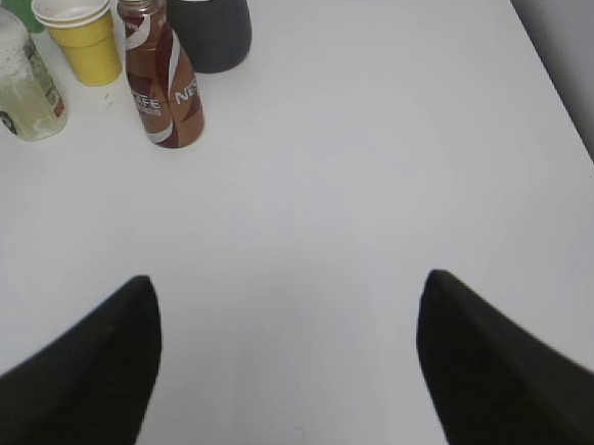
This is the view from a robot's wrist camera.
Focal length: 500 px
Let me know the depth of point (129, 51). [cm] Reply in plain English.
Depth: 38.9 centimeters.
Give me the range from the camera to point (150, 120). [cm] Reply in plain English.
Around 43.2 centimeters.
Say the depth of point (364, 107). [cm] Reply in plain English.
Maybe 48.6 centimeters.
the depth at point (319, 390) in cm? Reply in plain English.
Close to 33.2 centimeters.
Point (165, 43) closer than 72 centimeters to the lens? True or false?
true
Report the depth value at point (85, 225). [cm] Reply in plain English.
Roughly 41.2 centimeters from the viewpoint.
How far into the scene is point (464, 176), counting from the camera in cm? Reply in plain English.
The depth is 43.4 centimeters.
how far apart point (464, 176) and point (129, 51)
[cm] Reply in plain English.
It comes to 29.4 centimeters.
